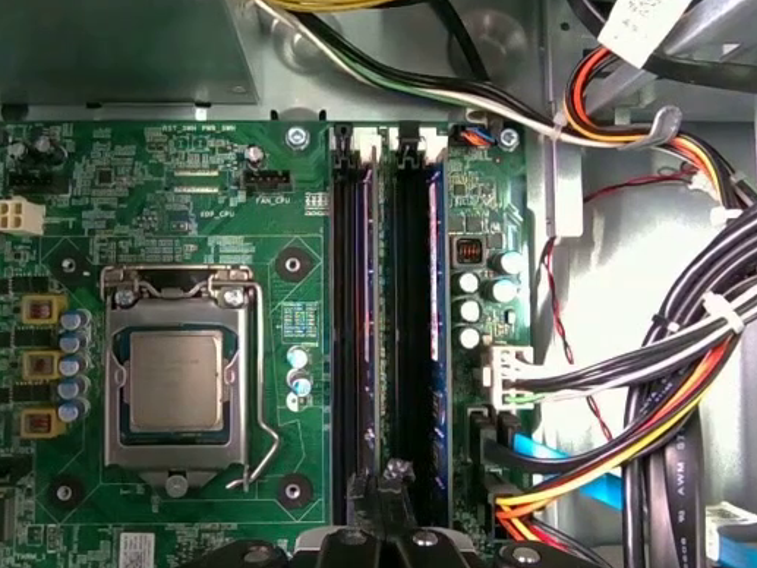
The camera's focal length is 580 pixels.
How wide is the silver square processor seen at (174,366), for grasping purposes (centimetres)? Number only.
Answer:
3.0
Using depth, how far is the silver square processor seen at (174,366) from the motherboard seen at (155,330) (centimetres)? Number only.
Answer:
1.3
